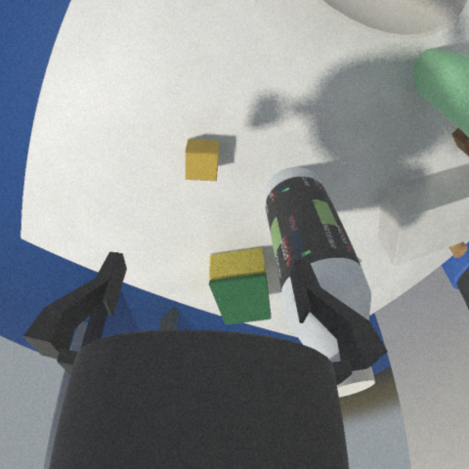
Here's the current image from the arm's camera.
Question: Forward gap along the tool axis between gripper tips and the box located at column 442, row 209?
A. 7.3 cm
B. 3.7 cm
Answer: A. 7.3 cm

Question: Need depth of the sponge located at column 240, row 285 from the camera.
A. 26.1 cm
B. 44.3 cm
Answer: A. 26.1 cm

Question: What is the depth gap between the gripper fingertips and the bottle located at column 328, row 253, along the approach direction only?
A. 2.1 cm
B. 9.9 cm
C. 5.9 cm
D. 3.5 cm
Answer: A. 2.1 cm

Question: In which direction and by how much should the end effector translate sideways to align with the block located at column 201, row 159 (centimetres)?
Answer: Left by 0.8 cm.

